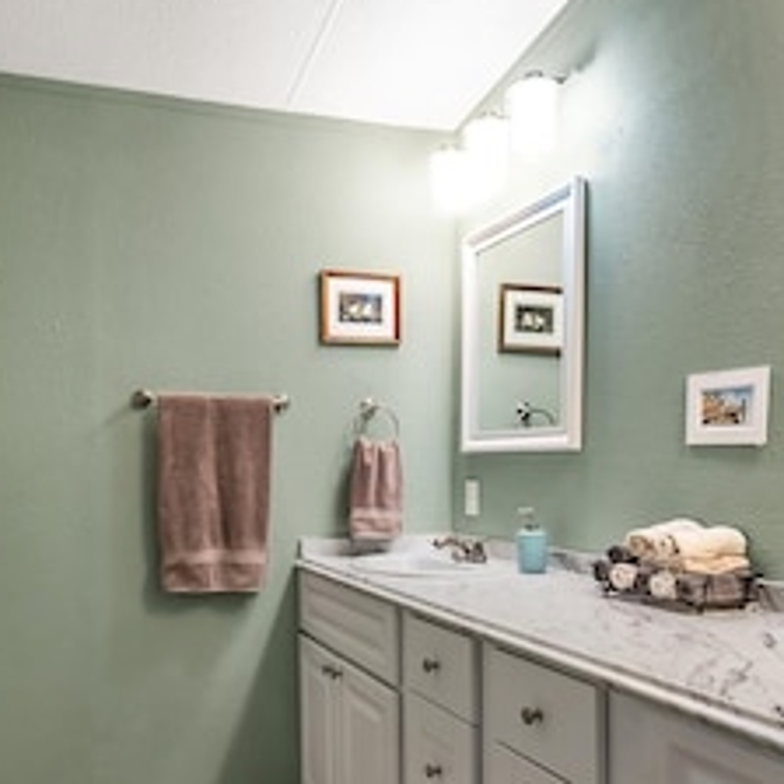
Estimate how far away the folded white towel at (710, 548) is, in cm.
133.5
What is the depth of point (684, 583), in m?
1.312
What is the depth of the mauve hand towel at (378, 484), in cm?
227.3
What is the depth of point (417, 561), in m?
2.072
